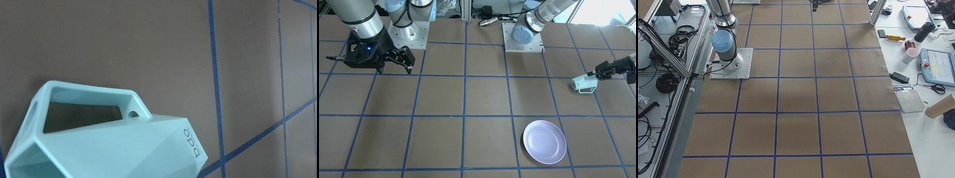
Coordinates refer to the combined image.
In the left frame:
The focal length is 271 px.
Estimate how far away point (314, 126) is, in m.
0.71
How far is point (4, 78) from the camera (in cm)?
15.2
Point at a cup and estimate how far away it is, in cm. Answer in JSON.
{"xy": [112, 170], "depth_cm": 12.5}
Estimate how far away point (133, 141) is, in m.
0.15
